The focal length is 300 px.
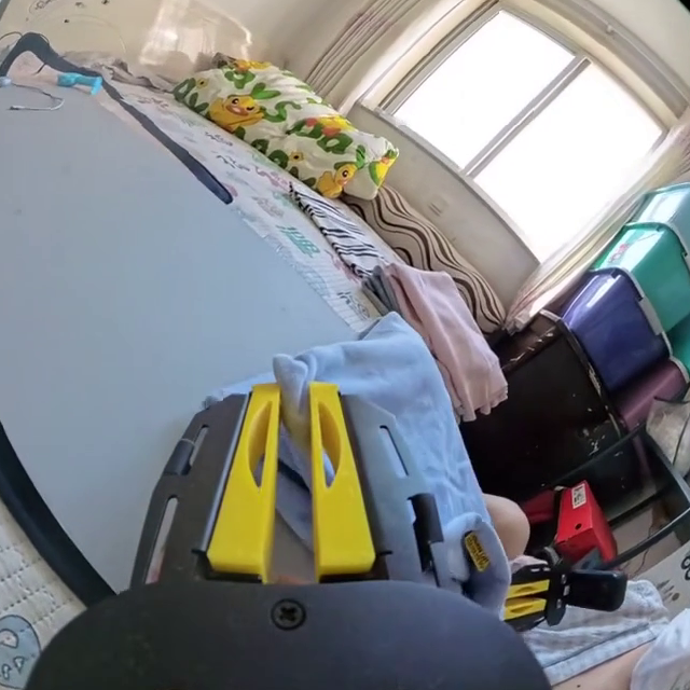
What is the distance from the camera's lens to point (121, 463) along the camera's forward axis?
0.135 m

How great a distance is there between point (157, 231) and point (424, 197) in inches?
66.21

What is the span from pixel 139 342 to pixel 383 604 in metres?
0.233

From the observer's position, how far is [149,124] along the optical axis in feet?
1.959

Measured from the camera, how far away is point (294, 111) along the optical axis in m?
1.120

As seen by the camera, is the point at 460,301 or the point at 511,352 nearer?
the point at 460,301

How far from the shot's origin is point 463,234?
1621 mm

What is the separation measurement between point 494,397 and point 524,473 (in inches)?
26.32

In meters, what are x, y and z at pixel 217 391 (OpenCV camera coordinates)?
(-0.097, 0.035, 0.214)

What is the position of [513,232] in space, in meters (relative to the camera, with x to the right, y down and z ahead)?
(0.952, -0.633, 1.514)

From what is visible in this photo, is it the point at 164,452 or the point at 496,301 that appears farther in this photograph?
the point at 496,301

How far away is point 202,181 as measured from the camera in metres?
0.503

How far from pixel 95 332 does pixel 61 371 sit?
4.4 cm

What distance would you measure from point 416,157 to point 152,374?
1914 millimetres

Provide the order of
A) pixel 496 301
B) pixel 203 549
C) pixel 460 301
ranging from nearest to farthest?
pixel 203 549, pixel 460 301, pixel 496 301

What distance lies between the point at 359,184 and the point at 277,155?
39.5 centimetres

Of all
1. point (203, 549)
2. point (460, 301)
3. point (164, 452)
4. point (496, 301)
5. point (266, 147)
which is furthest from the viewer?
point (496, 301)

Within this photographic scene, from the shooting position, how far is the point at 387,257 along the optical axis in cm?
114.9

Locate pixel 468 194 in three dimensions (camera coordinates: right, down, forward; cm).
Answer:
(72.6, -86.1, 157.4)

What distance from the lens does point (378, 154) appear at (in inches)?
49.33

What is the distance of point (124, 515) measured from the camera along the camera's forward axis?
4.57 inches

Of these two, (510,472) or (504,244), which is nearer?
(510,472)

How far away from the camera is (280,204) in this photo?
0.698 meters
